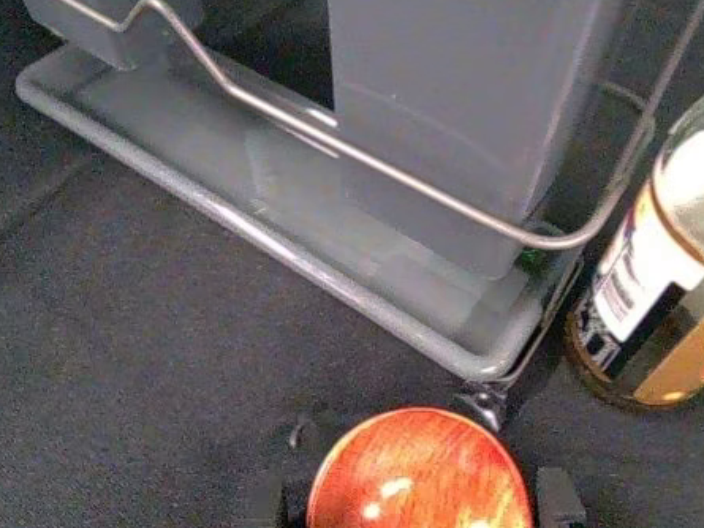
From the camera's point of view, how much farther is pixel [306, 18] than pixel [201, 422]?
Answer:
9.6 centimeters
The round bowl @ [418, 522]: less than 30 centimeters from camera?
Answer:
yes
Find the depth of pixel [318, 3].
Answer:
30.3 centimeters
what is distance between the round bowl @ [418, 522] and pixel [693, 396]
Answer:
10.5 centimeters
